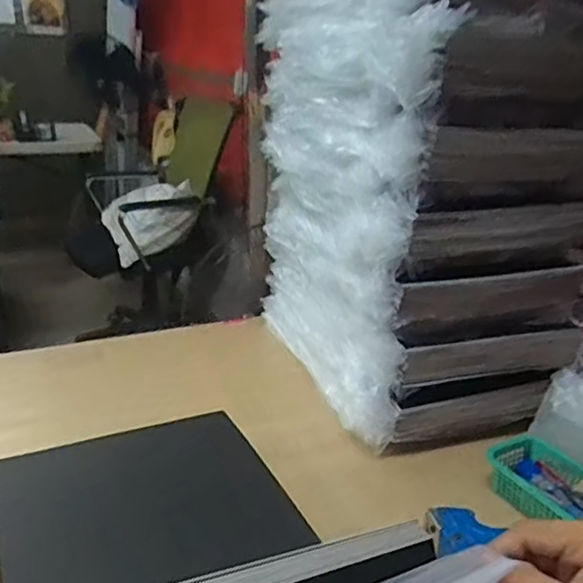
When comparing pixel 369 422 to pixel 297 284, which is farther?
pixel 297 284

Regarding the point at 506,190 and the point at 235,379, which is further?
the point at 235,379

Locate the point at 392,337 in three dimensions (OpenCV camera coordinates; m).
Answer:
(0.120, 0.054, 0.757)

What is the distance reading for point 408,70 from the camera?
2.064 feet

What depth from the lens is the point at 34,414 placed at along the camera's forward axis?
3.003 ft

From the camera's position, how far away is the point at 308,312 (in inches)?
39.41

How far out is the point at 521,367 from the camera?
841 mm

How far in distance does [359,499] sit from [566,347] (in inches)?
14.21

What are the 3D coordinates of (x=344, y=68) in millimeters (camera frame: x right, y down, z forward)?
(63, -262, 781)

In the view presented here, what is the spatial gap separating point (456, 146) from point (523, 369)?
0.31 m

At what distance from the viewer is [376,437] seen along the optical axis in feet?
2.64

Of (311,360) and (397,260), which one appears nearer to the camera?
(397,260)

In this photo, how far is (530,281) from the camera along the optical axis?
0.83 metres

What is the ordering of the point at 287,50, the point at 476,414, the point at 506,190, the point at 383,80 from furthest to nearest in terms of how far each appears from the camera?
1. the point at 287,50
2. the point at 476,414
3. the point at 506,190
4. the point at 383,80

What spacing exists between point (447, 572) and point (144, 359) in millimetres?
805

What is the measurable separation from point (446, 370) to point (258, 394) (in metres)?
0.27

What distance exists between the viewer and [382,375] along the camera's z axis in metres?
0.78

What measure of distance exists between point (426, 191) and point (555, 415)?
1.062 ft

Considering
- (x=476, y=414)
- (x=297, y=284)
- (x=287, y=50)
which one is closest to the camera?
(x=476, y=414)

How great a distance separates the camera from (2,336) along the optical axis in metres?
2.60

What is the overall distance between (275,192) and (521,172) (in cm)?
44.0

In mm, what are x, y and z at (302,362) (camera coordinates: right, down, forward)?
(17, 114, 1028)

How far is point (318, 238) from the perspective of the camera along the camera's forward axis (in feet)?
3.01
